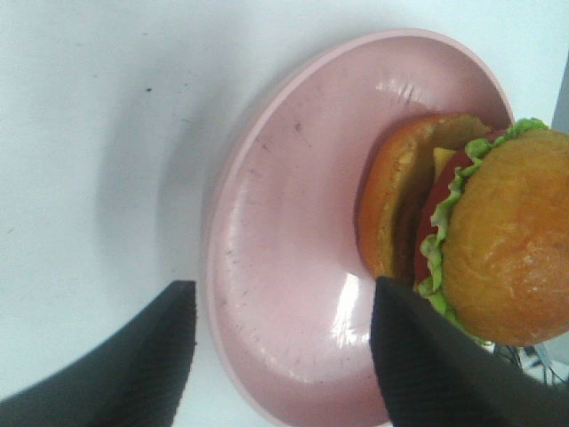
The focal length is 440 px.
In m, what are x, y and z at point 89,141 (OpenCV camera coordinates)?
(-0.071, -0.020, 0.163)

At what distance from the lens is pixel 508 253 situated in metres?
0.180

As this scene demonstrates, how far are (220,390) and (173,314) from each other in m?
0.143

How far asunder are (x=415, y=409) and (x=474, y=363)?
0.022 m

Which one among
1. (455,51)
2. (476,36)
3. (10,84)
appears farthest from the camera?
(476,36)

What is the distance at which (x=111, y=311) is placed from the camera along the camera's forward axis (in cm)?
18.2

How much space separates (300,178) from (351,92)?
4.9 cm

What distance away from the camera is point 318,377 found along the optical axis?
9.39 inches

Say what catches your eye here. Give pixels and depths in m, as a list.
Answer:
- pink plate (285, 267): 0.220 m

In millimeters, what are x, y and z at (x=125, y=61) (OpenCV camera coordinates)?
(-58, -49, 164)

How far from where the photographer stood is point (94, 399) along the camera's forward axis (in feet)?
0.215

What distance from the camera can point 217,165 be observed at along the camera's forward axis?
0.632 ft

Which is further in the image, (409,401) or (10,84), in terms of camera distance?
(10,84)

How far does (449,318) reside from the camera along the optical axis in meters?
0.202

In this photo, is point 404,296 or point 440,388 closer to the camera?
point 440,388

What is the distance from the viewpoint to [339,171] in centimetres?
22.3

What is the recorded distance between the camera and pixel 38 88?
5.94 inches

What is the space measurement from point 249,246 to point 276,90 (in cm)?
7.1
